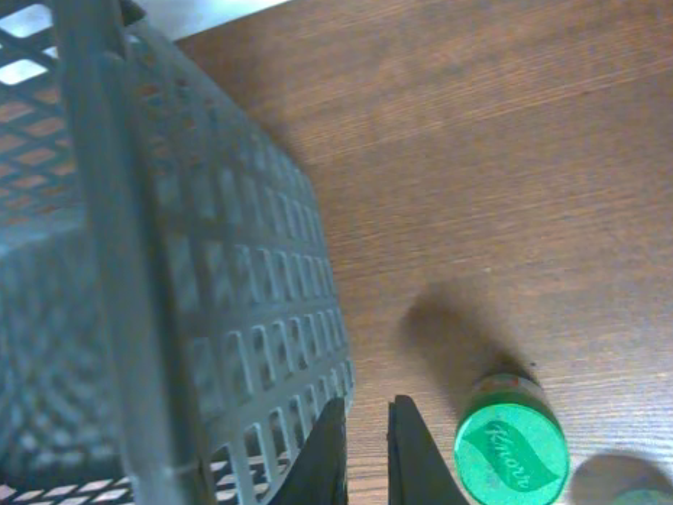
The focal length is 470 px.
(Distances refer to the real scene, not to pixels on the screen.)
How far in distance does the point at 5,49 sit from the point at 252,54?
0.200 m

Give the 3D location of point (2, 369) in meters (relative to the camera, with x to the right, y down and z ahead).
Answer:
(-0.312, 0.110, 0.464)

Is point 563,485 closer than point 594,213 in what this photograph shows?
Yes

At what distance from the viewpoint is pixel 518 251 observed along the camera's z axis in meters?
0.344

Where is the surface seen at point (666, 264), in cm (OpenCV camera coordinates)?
(23.3, 0.8, 31.1)

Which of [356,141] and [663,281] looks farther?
[356,141]

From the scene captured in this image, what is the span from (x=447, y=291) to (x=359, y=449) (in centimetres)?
14.6

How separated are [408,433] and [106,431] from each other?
0.428 m

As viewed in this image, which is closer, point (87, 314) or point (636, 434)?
point (636, 434)

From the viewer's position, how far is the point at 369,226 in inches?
15.06

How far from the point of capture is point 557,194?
13.25 inches

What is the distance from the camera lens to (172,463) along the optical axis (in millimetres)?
110

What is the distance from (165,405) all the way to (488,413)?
0.689 ft

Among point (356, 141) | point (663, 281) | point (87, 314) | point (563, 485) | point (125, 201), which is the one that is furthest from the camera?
point (87, 314)

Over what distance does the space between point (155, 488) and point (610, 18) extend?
40.0 centimetres

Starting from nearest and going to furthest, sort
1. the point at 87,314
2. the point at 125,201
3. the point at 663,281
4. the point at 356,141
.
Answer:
the point at 125,201 < the point at 663,281 < the point at 356,141 < the point at 87,314

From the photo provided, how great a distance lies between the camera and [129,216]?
11.9 centimetres

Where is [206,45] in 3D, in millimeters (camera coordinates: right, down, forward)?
(-119, -190, 439)

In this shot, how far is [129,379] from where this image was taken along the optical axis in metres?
0.114

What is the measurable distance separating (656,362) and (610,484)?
0.093m

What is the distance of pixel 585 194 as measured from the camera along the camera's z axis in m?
0.330

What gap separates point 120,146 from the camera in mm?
122

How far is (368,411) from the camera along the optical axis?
377 mm
